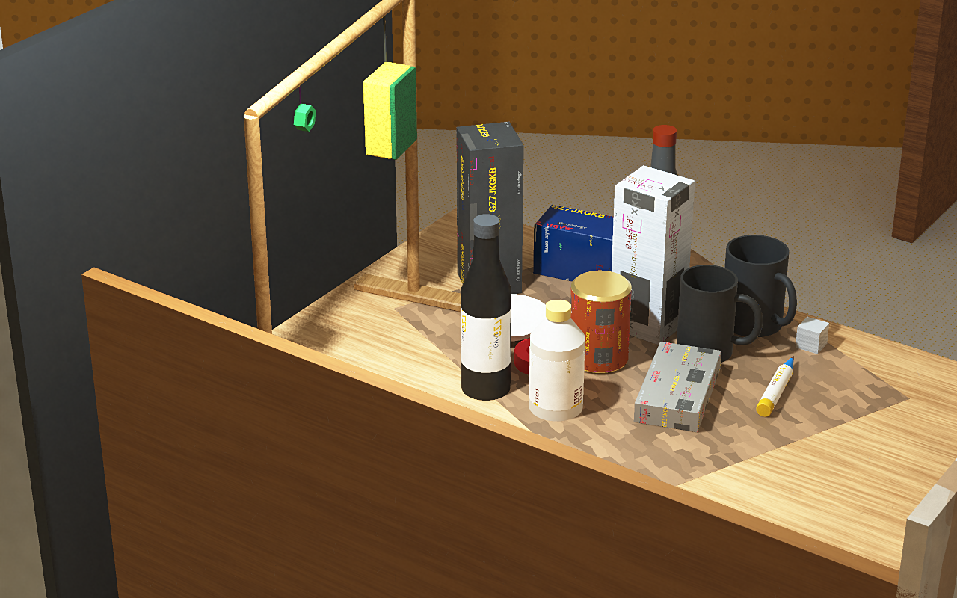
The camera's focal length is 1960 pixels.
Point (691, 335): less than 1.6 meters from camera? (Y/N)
N.
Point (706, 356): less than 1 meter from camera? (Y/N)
N.
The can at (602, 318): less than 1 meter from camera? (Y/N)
N.
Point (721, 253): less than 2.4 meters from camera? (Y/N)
N.
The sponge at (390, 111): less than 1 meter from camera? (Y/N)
N.
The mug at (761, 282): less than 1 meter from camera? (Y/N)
N.
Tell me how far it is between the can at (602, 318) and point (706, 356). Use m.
Around 0.14 meters, point to point.
